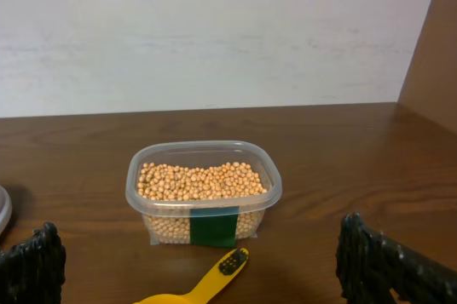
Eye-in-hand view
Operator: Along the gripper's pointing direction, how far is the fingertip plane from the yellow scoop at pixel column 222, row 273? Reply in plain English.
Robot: Moving straight along its axis, the tool tip reaches the level of the yellow scoop at pixel column 222, row 273 after 0.115 m.
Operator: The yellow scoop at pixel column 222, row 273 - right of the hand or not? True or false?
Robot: true
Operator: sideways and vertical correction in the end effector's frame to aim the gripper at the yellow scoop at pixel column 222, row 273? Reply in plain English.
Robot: To center the yellow scoop at pixel column 222, row 273 on the tool axis, the gripper moves 0.026 m right and 0.139 m down.
